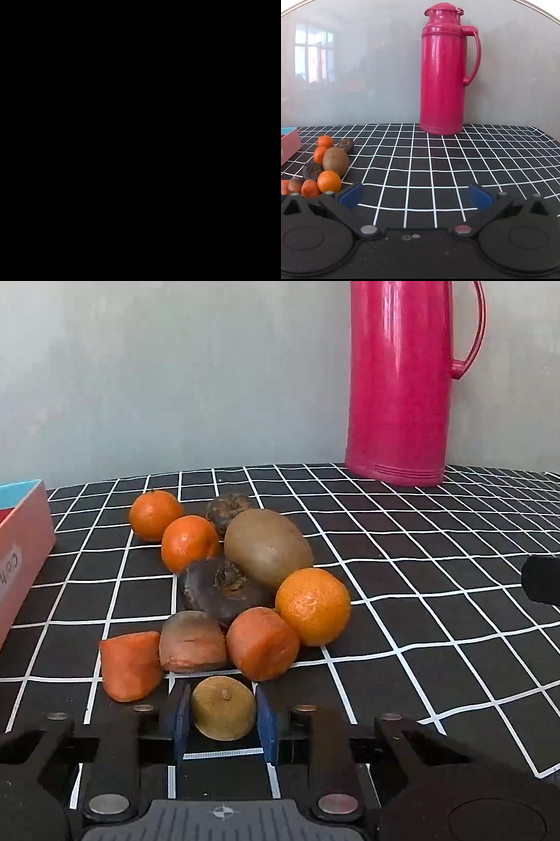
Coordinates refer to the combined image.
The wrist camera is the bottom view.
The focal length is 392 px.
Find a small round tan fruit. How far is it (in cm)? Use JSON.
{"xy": [223, 707], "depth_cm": 14.6}
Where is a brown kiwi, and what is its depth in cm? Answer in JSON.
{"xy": [267, 547], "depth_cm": 21.7}
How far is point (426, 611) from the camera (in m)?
0.223
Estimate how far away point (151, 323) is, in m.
0.391
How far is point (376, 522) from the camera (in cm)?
33.1
